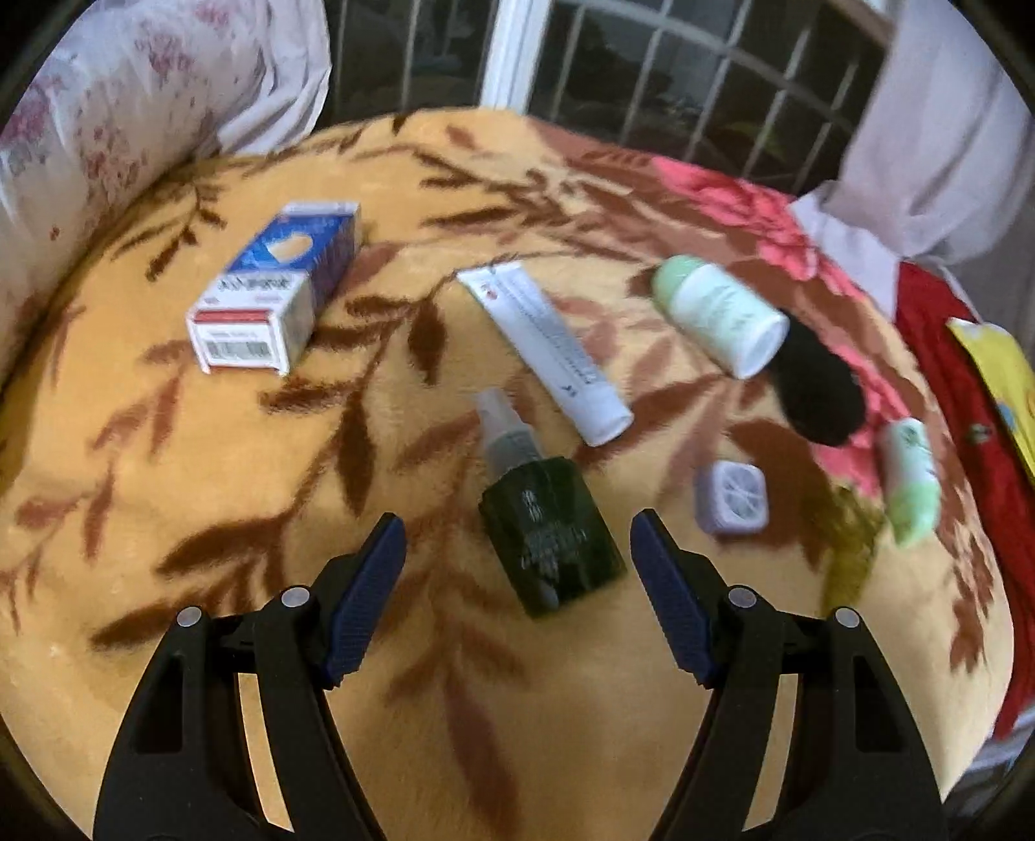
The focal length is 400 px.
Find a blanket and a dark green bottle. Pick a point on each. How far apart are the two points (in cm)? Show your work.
Blanket: pixel (195, 453), depth ~ 12.3 cm
Dark green bottle: pixel (550, 536), depth ~ 12.1 cm
Offset in the image plane ~ 14.6 cm
Depth offset = 12.3 - 12.1 = 0.2 cm
Straight-line distance = sqrt(offset in the image plane**2 + depth offset**2) = sqrt(14.6**2 + 0.2**2) = 14.6 cm
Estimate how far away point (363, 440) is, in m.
0.15
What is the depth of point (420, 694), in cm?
10.1
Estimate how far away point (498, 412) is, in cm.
15.7
